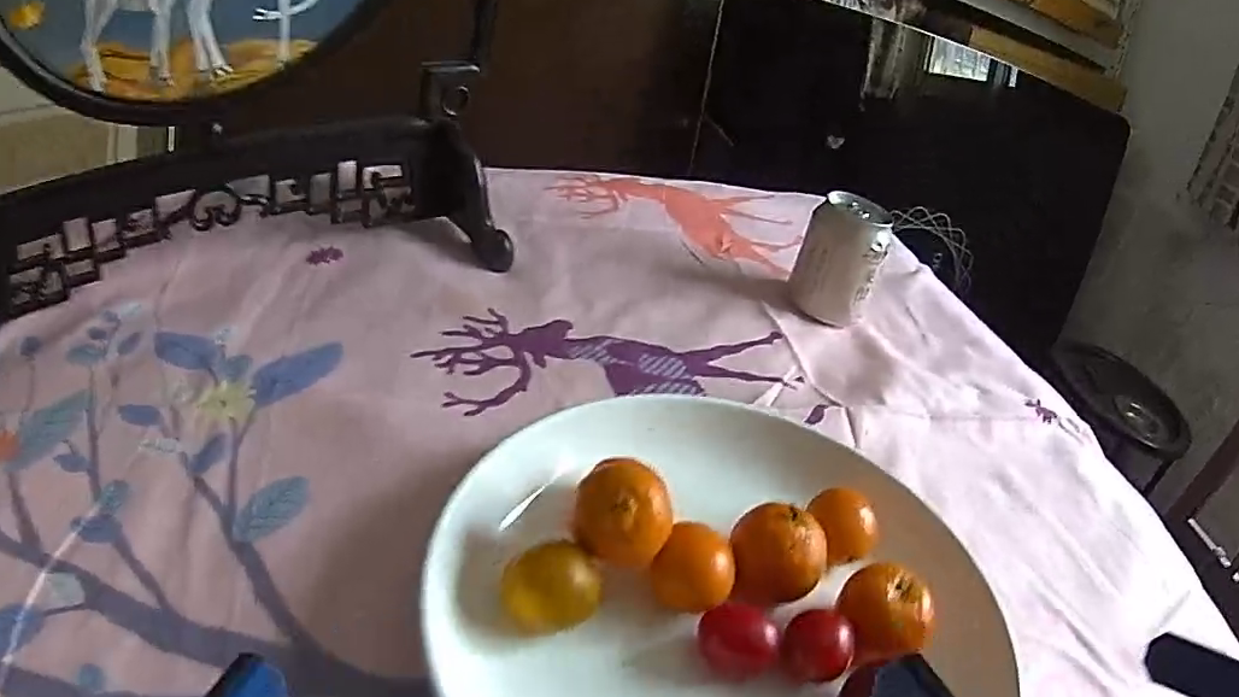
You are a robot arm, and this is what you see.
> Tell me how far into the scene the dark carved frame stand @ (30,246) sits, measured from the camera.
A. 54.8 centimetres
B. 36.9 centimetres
B
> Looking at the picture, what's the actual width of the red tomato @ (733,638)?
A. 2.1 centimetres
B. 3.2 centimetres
B
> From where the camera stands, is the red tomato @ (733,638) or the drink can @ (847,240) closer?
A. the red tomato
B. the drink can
A
